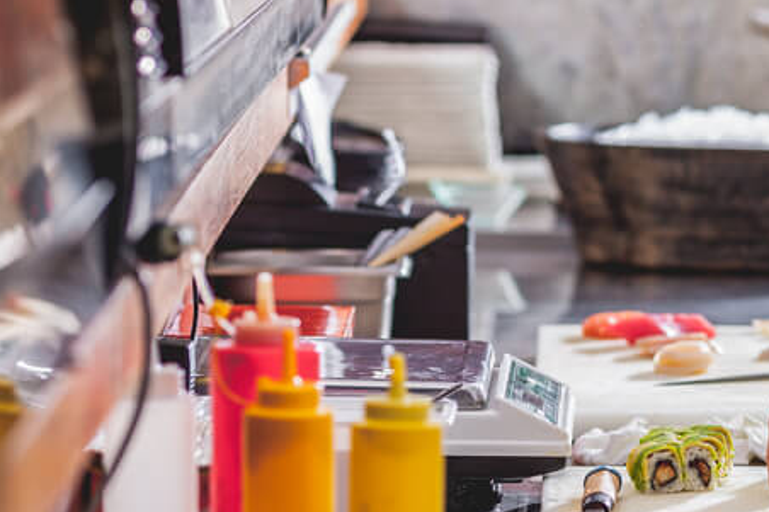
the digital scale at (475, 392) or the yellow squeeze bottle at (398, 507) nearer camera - The yellow squeeze bottle.
